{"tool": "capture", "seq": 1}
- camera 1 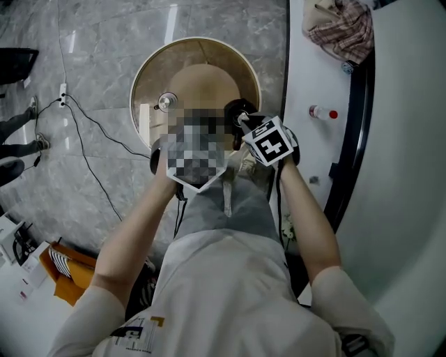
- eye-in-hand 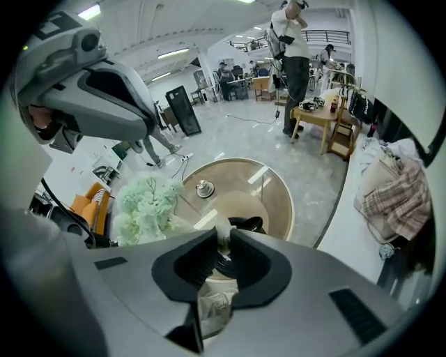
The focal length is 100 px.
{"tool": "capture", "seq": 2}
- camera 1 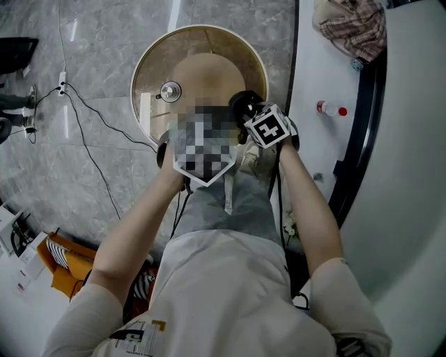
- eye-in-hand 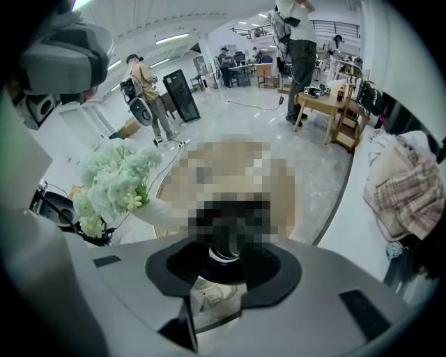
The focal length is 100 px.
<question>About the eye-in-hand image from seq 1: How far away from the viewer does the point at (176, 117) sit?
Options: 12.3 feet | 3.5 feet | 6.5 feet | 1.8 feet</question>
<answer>6.5 feet</answer>
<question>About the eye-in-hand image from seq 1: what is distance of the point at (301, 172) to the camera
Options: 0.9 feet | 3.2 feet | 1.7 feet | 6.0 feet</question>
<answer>3.2 feet</answer>
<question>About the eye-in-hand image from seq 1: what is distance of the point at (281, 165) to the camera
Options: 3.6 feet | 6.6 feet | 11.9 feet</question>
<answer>3.6 feet</answer>
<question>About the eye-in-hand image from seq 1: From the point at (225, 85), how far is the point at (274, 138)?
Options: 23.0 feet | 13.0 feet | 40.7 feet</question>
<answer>13.0 feet</answer>
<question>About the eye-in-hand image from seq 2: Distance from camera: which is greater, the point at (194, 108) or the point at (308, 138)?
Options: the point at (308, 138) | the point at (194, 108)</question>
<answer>the point at (194, 108)</answer>
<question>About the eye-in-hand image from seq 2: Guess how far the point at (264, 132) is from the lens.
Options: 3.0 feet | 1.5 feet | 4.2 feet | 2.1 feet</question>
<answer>4.2 feet</answer>
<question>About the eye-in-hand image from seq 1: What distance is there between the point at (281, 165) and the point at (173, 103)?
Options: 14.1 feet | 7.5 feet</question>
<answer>7.5 feet</answer>
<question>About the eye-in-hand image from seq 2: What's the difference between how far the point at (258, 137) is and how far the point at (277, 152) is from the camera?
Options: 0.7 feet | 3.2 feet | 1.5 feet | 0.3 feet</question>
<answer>0.7 feet</answer>
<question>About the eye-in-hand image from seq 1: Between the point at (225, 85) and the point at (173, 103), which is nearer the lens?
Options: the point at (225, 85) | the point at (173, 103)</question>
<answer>the point at (173, 103)</answer>
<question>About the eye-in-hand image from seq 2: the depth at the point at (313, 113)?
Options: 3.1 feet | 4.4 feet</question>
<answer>4.4 feet</answer>
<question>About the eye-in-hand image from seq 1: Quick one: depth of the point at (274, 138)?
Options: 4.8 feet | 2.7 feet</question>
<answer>4.8 feet</answer>
